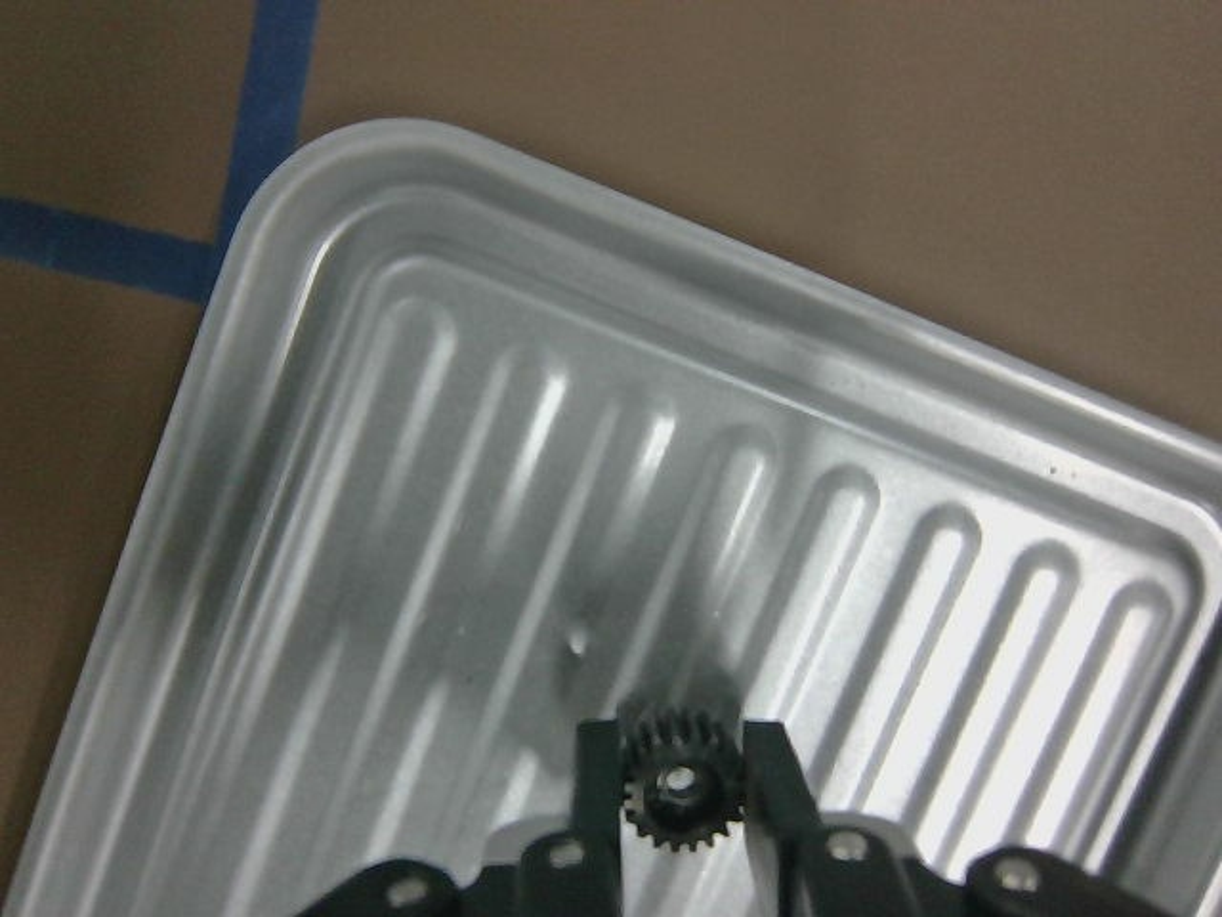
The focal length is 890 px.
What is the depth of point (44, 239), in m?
0.15
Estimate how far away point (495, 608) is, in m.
0.16
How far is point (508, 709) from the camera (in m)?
0.16
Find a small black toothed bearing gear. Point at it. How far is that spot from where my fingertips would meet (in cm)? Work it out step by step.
Where the fingertips would meet: pixel (680, 778), depth: about 16.0 cm
Small black toothed bearing gear: pixel (680, 759), depth: about 14.4 cm
Ahead = object depth - fingertip depth = 14.4 - 16.0 = -1.6 cm
Right of the fingertips: about -0.1 cm
Down from the fingertips: about -0.9 cm
Total distance = sqrt(ahead^2 + right^2 + down^2) = sqrt((-1.6)^2 + (-0.1)^2 + (-0.9)^2) = 1.8 cm
